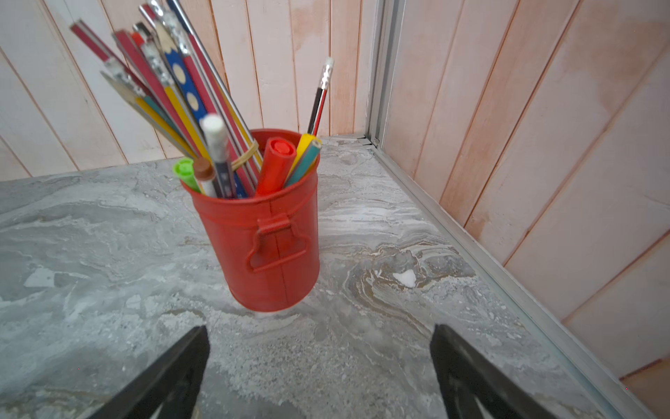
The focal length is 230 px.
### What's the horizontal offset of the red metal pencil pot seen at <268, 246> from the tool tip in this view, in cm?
left 3.6

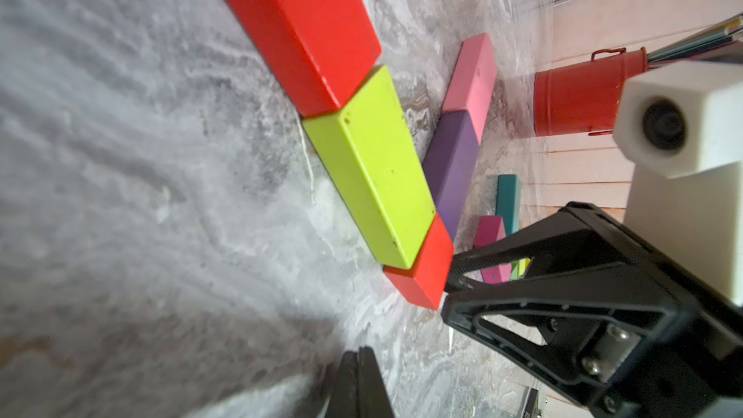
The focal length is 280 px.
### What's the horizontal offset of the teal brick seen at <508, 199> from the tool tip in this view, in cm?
right 13.2

